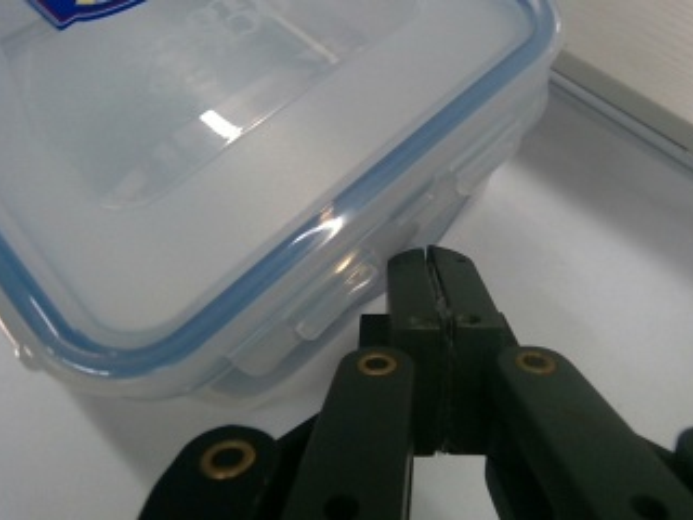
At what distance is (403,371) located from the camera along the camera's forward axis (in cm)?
6.7

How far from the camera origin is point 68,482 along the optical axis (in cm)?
13.2

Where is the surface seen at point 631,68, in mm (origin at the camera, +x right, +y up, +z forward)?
(100, 67, 156)

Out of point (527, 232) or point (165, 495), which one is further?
point (527, 232)

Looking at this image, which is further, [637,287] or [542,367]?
[637,287]

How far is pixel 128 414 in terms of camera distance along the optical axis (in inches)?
5.43

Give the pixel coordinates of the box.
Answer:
(250,172)

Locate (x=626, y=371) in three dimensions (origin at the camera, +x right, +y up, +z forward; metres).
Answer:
(0.081, -0.032, 0.130)

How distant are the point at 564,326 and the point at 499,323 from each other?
0.243 feet

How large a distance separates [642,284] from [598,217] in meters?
0.026

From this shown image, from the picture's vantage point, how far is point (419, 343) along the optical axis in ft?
0.249

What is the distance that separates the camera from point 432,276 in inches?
3.79

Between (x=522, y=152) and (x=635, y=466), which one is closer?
(x=635, y=466)

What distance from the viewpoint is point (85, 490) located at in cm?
13.1

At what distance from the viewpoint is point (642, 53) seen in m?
0.159

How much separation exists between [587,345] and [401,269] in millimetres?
74

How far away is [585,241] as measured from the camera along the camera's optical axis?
0.148 m

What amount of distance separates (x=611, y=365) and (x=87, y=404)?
0.151 metres
